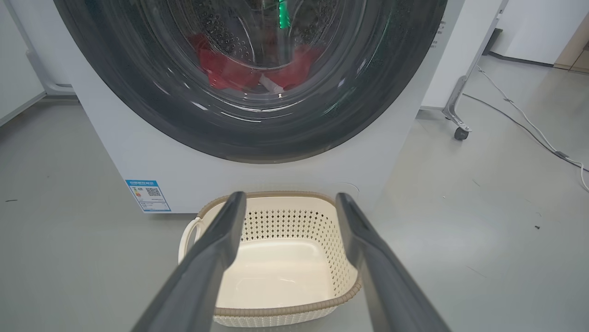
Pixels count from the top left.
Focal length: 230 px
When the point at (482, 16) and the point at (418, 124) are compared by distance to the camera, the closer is the point at (482, 16).
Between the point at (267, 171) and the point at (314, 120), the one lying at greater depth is the point at (267, 171).
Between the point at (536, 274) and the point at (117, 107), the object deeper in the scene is the point at (536, 274).
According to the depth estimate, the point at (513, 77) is 1979 mm from the camera.
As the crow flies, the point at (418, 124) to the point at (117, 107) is 1184 mm.
